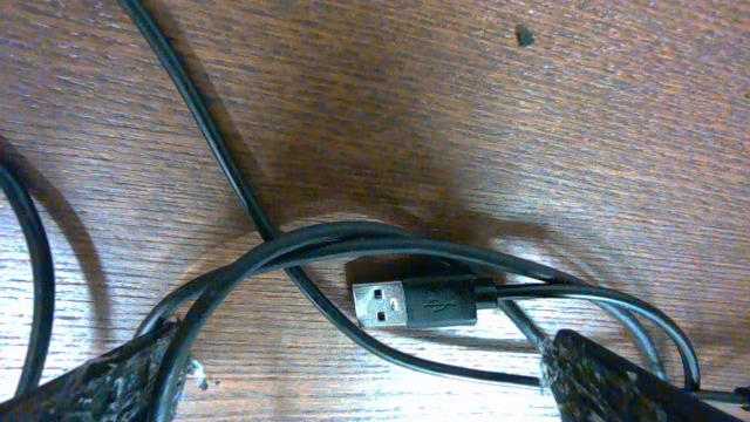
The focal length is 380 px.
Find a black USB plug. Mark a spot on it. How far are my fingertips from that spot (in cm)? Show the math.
Where the fingertips would meet: pixel (371, 346), depth ≈ 9.5 cm
Black USB plug: pixel (428, 303), depth ≈ 9.6 cm
Ahead = object depth - fingertip depth = 9.6 - 9.5 = 0.1 cm
Right of the fingertips ≈ 1.4 cm
Down from the fingertips ≈ -1.1 cm
Straight-line distance = √(ahead² + right² + down²) = √(0.1² + 1.4² + (-1.1)²) = 1.8 cm
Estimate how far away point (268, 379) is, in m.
0.105
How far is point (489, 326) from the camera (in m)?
0.108
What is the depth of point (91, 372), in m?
0.065
